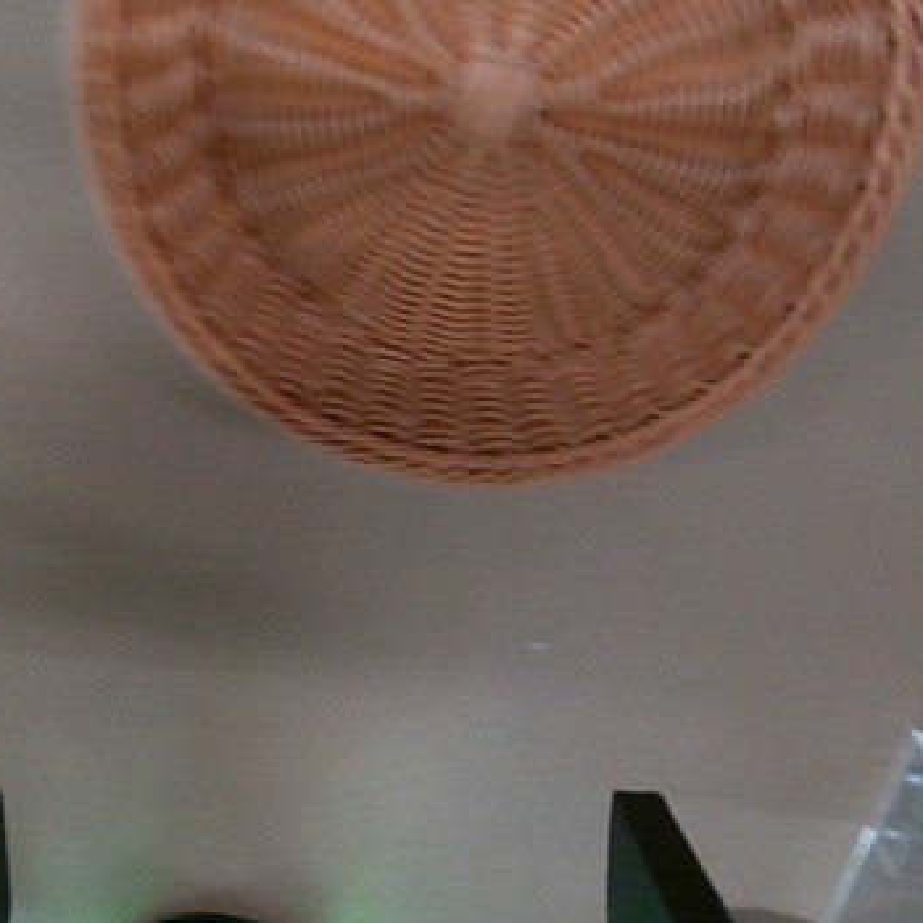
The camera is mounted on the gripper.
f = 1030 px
Counting only the direction the gripper points, the reddish-brown wicker basket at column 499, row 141 is ahead of the jaw tips by 0.264 m.
Horizontally, the reddish-brown wicker basket is offset from the gripper to the right.
In the wrist camera frame, the gripper points at the reddish-brown wicker basket by going up.
